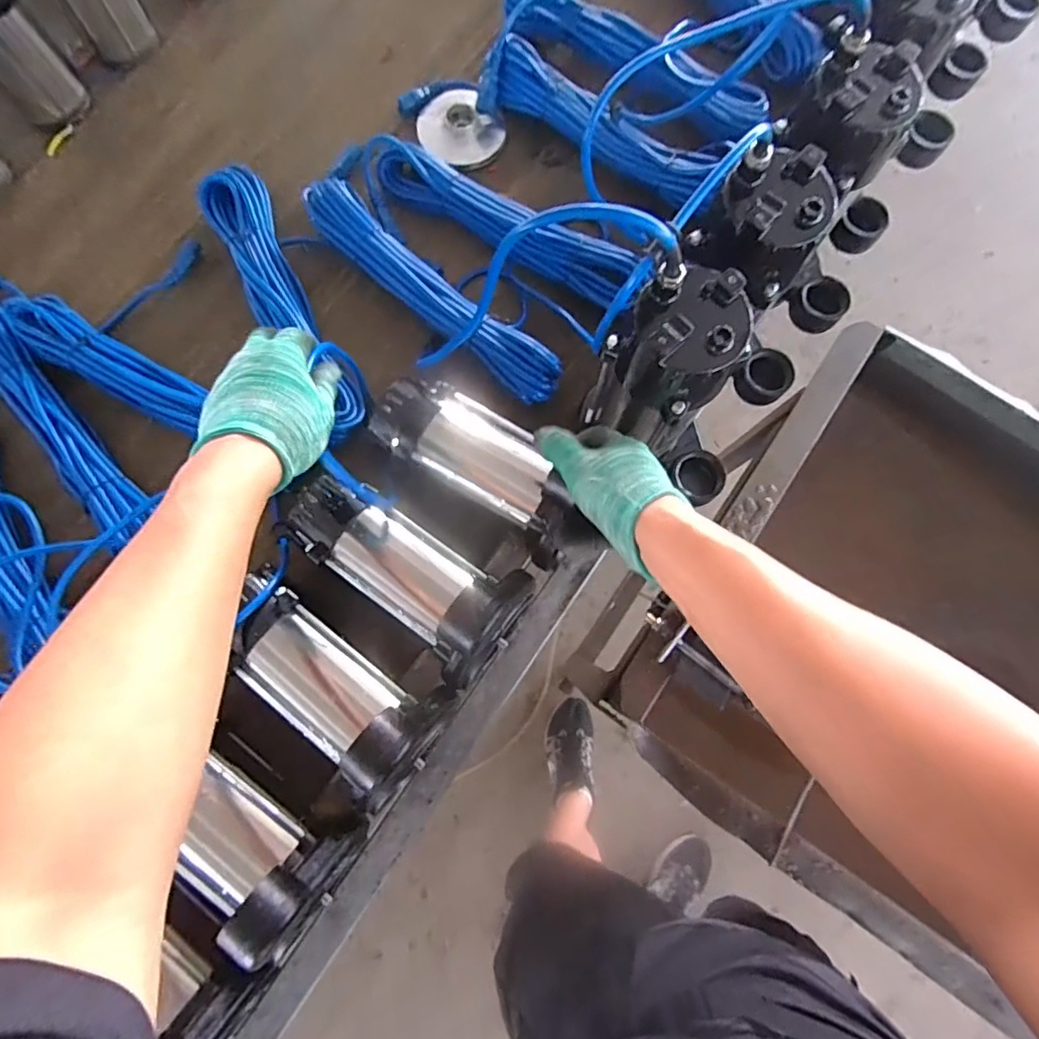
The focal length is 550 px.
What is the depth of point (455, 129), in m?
0.683
